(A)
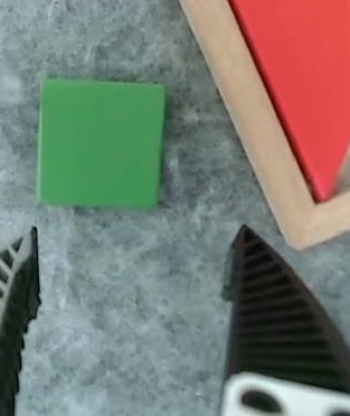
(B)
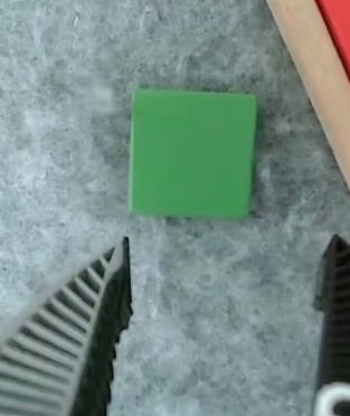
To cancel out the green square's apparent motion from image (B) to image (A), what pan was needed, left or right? left
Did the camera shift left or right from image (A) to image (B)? left
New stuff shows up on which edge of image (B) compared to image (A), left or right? left
